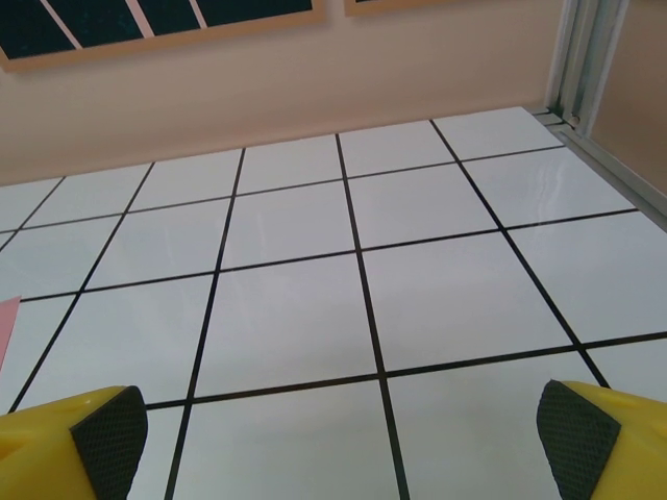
Along the camera's viewing axis, the surface at (81,219) is 0.37 m out.
Along the camera's viewing axis, the surface at (289,292) is 0.26 m out.
Along the camera's viewing axis, the surface at (148,261) is 0.31 m out.
Along the camera's viewing axis, the surface at (273,270) is 0.28 m out.
Along the camera's viewing axis, the surface at (255,283) is 0.28 m out.
Along the camera's viewing axis, the surface at (273,361) is 0.22 m out.
